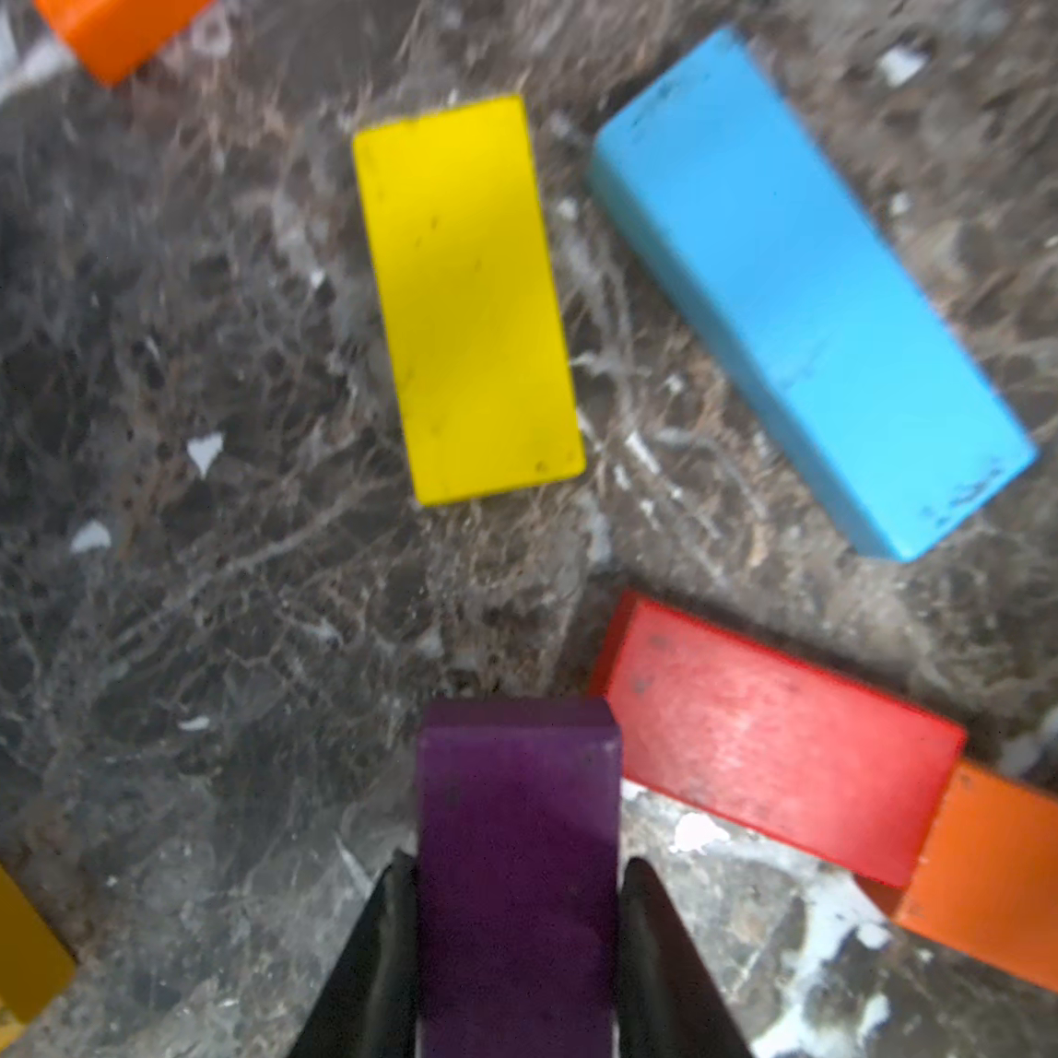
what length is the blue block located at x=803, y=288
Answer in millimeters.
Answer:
86 millimeters
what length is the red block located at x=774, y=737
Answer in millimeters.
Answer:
62 millimeters
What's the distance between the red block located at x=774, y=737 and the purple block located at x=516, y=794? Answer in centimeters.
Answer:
5.0 centimeters
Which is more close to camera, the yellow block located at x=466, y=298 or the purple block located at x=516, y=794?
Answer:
the purple block
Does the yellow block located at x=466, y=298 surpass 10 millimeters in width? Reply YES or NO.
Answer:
YES
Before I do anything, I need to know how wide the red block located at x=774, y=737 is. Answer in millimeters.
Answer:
29 millimeters
